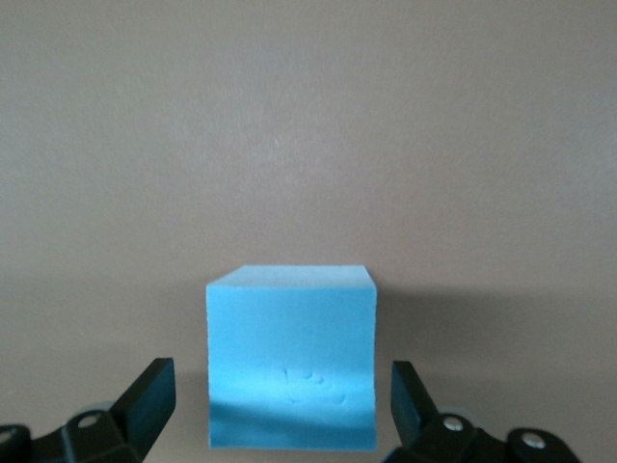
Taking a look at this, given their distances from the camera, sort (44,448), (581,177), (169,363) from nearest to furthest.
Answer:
(44,448) < (169,363) < (581,177)

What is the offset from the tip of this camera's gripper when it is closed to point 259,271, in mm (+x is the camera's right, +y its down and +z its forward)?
(-13, -42, 7)

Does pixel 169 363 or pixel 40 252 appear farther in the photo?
pixel 40 252

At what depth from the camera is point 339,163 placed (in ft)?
0.613

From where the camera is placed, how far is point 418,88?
0.184 meters

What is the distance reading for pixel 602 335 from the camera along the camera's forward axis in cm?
18.1

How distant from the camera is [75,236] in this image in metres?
0.194

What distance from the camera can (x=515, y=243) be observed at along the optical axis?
182 mm

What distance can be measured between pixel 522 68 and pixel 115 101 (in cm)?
20.6

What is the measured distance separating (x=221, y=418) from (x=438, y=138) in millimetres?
156

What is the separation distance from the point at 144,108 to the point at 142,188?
41mm

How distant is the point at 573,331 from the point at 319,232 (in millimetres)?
134

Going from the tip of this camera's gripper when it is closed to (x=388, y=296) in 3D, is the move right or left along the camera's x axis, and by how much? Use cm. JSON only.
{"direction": "right", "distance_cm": 4.9}

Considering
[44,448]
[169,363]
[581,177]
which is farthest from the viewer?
[581,177]

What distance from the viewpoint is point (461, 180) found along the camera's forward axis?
0.184m

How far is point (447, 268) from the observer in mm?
184

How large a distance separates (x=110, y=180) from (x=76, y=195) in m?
0.020

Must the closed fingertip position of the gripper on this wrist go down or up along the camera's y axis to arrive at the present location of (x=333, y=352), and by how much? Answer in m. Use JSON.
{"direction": "up", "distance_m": 0.019}

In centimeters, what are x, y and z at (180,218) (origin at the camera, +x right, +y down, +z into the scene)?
(-6.7, -0.7, 19.2)

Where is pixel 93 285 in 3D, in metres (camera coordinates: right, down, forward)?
(-0.114, 0.028, 0.194)

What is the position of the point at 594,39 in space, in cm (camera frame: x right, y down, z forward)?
(13.7, -9.4, 17.9)

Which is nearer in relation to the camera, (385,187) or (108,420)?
(108,420)

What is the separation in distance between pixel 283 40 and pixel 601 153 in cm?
16.6

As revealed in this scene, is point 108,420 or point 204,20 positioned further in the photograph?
point 204,20

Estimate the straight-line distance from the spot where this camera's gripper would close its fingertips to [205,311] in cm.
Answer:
5.5

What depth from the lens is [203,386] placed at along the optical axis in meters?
0.192

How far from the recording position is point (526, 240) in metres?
0.182
